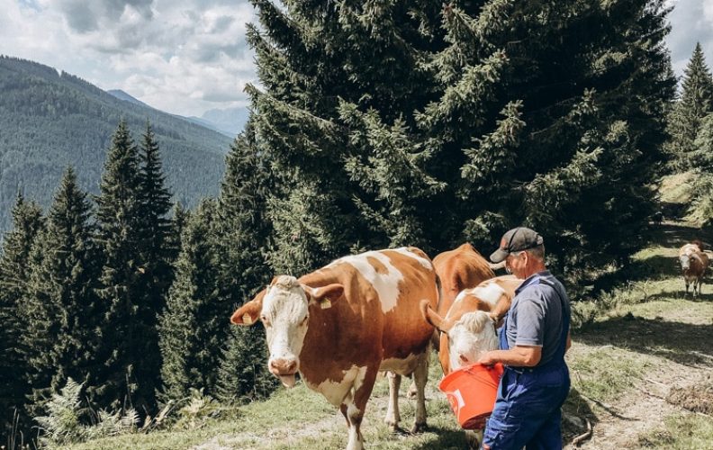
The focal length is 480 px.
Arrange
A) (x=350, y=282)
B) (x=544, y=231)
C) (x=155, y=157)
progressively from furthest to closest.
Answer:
(x=155, y=157), (x=544, y=231), (x=350, y=282)

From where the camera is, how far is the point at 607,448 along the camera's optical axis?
630 centimetres

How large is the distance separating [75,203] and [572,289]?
3394 centimetres

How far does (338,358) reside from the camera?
17.8 ft

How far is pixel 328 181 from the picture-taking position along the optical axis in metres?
11.5

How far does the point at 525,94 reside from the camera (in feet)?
37.3

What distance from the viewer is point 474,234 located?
10.1 metres

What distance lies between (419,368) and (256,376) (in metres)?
21.7

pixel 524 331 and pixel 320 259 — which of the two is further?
pixel 320 259

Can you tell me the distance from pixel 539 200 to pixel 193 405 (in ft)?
25.2

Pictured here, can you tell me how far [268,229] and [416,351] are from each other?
29373 millimetres

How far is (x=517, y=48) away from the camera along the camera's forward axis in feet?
33.1

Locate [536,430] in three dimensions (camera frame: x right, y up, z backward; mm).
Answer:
(1415, -1621, -3805)

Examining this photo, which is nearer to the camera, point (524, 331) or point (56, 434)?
point (524, 331)

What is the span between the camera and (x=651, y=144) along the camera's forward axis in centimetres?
2381

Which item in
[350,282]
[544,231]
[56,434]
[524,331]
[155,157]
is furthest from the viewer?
[155,157]

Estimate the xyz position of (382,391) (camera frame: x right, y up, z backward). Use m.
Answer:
(0.46, -3.00, -8.67)

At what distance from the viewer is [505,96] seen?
36.4ft

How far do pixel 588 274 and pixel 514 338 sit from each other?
1472 cm

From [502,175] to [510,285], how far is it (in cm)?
410

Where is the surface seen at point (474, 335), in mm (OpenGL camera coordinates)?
(1126, -1049, -4594)

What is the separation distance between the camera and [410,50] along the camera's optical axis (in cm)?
1046

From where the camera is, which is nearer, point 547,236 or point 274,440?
point 274,440
